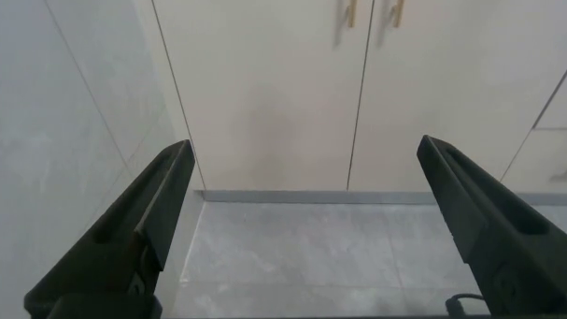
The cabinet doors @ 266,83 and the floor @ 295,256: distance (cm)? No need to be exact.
It comes to 44 centimetres.
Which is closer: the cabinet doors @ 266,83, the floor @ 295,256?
It's the cabinet doors.
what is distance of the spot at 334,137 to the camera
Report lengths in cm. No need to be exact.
About 67 centimetres.
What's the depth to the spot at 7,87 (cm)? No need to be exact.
I'd say 32 centimetres.
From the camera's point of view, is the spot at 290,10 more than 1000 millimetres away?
no
